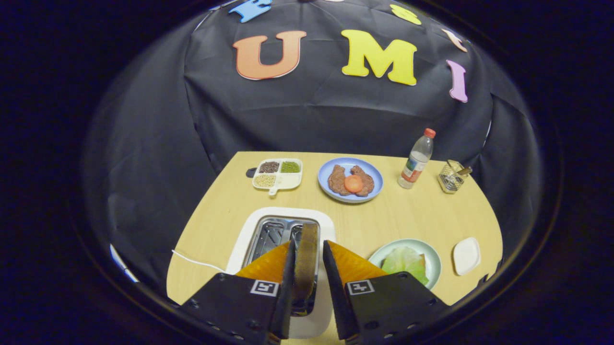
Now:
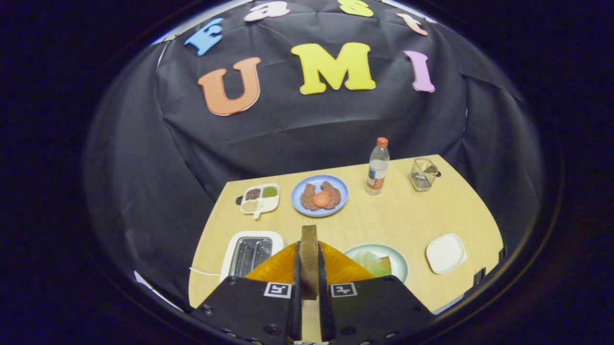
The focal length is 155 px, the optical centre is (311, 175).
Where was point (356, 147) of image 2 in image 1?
[384, 139]
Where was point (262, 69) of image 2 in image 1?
[307, 42]
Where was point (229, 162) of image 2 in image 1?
[245, 129]
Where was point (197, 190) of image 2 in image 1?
[200, 157]
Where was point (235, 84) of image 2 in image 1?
[274, 51]
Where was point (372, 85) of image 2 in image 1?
[413, 82]
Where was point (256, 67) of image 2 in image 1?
[300, 39]
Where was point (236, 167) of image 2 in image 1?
[250, 137]
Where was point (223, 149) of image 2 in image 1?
[242, 116]
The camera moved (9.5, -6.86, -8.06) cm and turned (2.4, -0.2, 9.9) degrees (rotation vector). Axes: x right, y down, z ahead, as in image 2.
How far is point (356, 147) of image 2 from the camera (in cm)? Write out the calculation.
Same point in image 1: (384, 139)
Lens distortion: too large to triangulate
Depth ~ 75.9 cm
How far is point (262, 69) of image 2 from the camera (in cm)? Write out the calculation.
Same point in image 1: (307, 42)
Lens distortion: too large to triangulate
Depth ~ 48.8 cm
